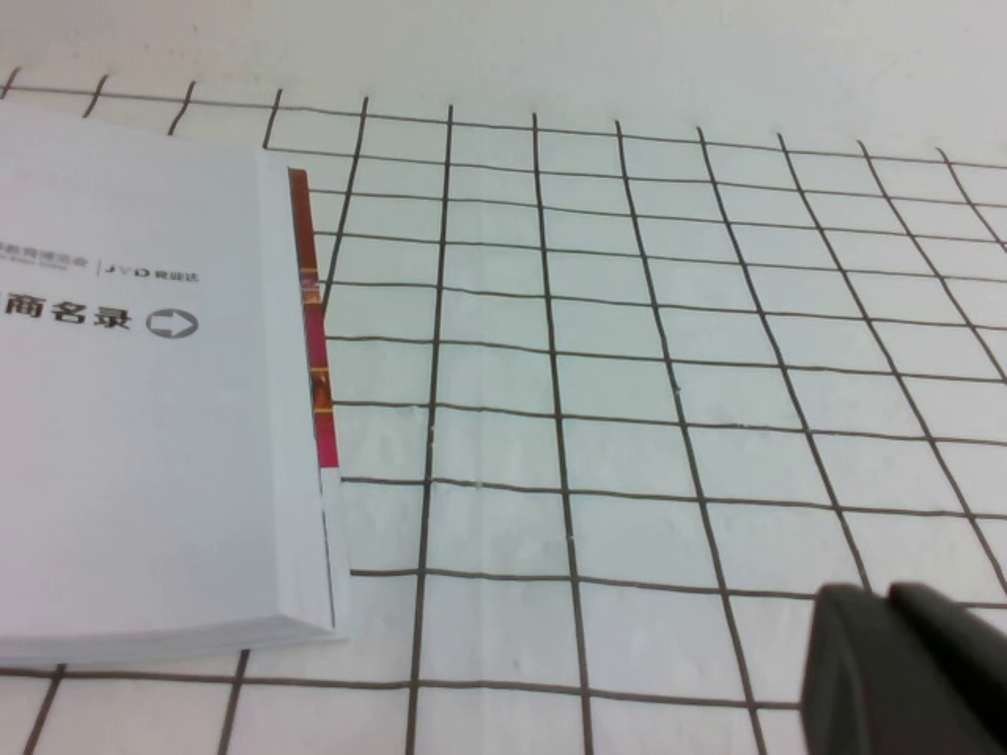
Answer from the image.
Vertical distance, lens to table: 242 millimeters.
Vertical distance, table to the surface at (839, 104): 21 millimeters.
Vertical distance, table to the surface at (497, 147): 0 millimeters.
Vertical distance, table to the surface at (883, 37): 61 millimeters.
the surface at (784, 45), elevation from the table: 51 millimeters.
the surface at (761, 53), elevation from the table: 46 millimeters.
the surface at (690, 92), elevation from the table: 20 millimeters.
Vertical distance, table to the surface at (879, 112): 19 millimeters.
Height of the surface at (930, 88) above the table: 35 millimeters.
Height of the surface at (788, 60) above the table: 43 millimeters.
